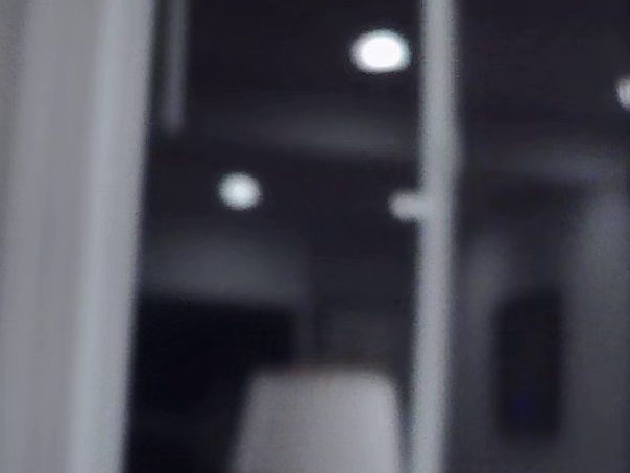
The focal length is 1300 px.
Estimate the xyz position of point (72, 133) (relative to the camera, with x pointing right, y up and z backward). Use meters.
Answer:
(-0.201, 0.087, -1.065)

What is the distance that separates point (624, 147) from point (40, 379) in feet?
1.932

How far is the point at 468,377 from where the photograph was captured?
3.710 ft

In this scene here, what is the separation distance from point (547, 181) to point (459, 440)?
0.255 m

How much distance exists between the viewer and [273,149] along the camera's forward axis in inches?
44.32

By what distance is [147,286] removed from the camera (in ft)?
3.533

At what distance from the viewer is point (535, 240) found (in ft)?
3.836

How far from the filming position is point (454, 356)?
113.1 cm

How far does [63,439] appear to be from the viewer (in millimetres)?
1019

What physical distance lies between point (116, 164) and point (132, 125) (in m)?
0.037

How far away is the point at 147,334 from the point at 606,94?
498 mm

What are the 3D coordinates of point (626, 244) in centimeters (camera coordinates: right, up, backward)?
(29.6, -0.6, -119.1)

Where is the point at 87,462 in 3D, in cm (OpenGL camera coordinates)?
(-18.3, -18.2, -102.2)

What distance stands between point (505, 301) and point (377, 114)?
0.203 metres

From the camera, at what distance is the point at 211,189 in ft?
3.628

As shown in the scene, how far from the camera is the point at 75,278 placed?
104.2 cm

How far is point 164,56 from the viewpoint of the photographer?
111.7 centimetres
